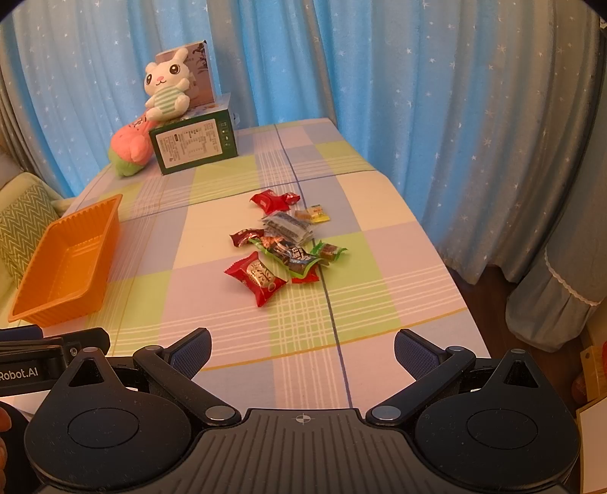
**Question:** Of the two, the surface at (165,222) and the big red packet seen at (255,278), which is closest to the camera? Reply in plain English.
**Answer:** In the comparison between the surface at (165,222) and the big red packet seen at (255,278), the closer to the camera is the big red packet seen at (255,278).

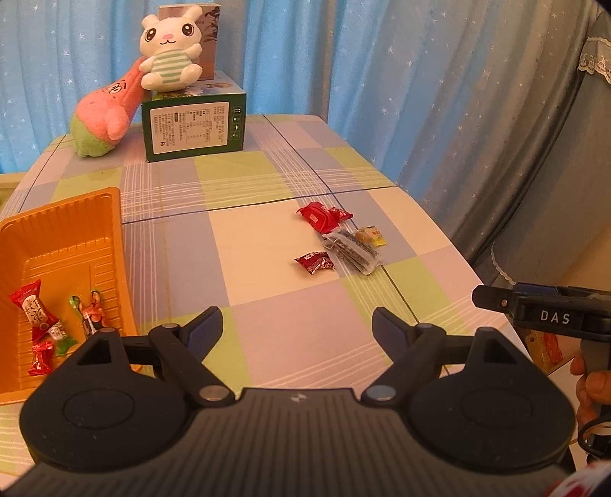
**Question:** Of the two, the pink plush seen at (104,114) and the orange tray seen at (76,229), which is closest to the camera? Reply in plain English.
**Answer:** In the comparison between the pink plush seen at (104,114) and the orange tray seen at (76,229), the closer to the camera is the orange tray.

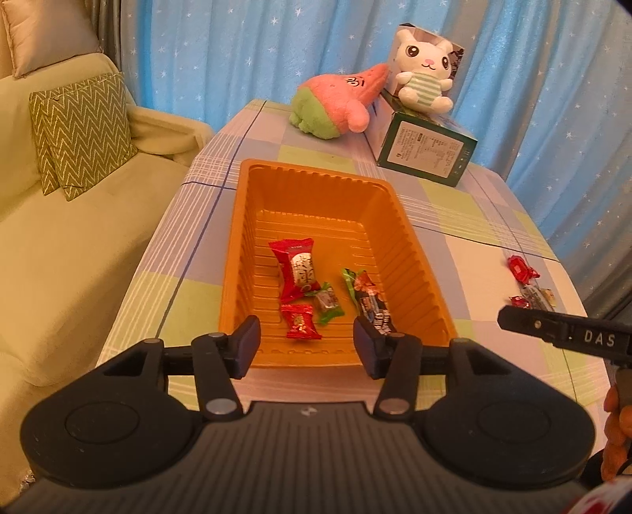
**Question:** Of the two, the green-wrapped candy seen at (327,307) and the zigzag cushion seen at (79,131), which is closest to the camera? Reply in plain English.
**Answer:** In the comparison between the green-wrapped candy seen at (327,307) and the zigzag cushion seen at (79,131), the closer to the camera is the green-wrapped candy.

